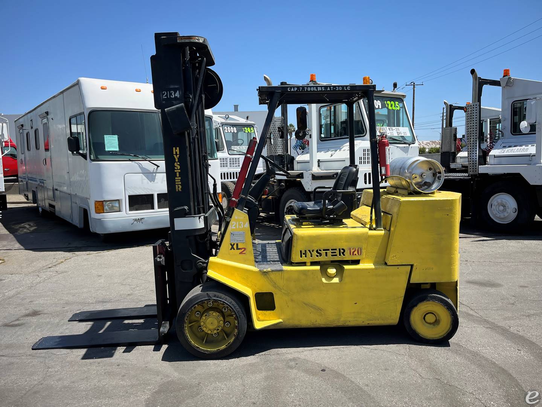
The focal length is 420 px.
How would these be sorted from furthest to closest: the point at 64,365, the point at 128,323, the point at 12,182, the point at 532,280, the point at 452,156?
the point at 12,182 > the point at 452,156 > the point at 532,280 > the point at 128,323 > the point at 64,365

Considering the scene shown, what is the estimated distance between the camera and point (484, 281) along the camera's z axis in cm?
593

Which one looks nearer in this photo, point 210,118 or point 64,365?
point 64,365

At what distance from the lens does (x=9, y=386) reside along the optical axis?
3.29 metres

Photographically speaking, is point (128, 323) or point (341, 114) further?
point (341, 114)

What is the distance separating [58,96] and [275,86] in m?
7.60

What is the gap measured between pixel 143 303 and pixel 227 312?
1.97 meters

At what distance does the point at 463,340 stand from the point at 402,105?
662 cm

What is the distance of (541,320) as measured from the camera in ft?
14.6

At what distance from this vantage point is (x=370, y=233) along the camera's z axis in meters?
3.80

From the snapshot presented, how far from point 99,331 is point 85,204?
15.0ft

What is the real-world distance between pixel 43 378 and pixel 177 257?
1456mm

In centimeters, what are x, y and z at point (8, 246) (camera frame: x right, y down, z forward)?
(-572, 93, 910)

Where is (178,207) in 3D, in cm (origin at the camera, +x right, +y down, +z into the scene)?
(-89, 4, 405)

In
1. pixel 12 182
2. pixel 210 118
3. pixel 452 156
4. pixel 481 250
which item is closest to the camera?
pixel 481 250

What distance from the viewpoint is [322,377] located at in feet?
10.9

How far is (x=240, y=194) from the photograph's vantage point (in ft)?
13.1

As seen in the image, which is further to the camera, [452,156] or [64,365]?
[452,156]

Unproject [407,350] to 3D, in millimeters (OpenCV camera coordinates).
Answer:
(1223, 1318, 3764)

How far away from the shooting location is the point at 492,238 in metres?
8.96

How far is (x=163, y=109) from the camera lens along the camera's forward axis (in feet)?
12.9

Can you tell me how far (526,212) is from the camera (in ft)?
30.0

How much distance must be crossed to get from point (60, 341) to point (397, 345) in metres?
3.22
